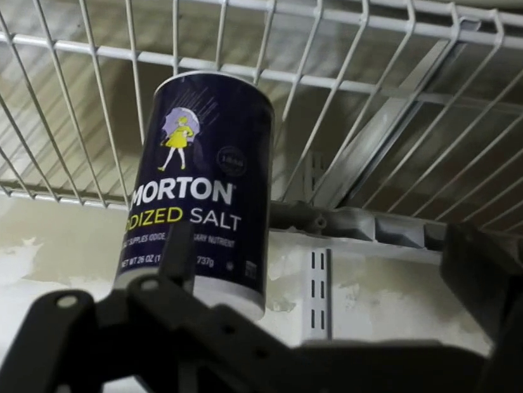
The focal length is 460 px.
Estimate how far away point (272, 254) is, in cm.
51.0
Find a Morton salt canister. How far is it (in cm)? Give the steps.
Position in the image: (203, 174)
Endpoints: (137, 176), (269, 202)
Size in pixels = √((269 − 137)² + (202 − 176)²) = 135 px
Real size ≈ 7.7 cm
Depth = focal length × real size / size in pixels = 460 × 7.7 / 135 = 26.2 cm
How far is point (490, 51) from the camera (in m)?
0.261
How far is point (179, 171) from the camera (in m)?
0.252
